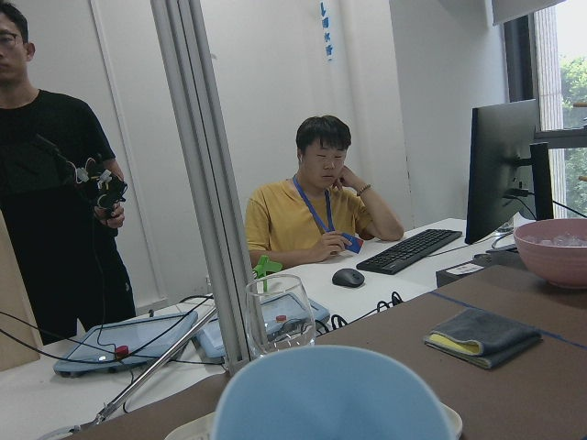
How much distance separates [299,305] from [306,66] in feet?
8.389

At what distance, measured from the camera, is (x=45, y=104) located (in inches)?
55.08

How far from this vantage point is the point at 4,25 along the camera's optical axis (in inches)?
48.53

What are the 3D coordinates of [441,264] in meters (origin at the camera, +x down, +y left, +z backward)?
(0.128, -0.448, -1.295)

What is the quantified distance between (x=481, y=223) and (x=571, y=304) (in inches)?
14.58

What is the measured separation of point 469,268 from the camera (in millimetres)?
1059

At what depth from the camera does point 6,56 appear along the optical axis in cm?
125.6

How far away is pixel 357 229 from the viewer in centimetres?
172.5

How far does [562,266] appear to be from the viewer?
743 millimetres

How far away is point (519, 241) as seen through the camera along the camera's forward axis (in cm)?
80.5

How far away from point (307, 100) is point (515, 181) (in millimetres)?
1823

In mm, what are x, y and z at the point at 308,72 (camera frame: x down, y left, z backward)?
(-972, -95, -2770)

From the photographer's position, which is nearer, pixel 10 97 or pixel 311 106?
pixel 10 97

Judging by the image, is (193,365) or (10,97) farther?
(10,97)

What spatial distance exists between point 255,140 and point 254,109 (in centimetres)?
18.9

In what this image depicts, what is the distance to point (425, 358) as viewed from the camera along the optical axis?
0.632 m

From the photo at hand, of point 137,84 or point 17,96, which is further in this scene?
point 137,84

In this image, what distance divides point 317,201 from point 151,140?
1181mm

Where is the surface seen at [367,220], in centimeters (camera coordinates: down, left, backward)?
(-0.8, -29.0, -168.5)

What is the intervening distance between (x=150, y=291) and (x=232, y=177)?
201.4 centimetres

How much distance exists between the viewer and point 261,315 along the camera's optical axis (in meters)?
0.448

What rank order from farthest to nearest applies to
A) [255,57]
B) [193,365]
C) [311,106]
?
[311,106], [255,57], [193,365]

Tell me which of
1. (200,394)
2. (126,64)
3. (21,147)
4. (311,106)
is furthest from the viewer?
(311,106)
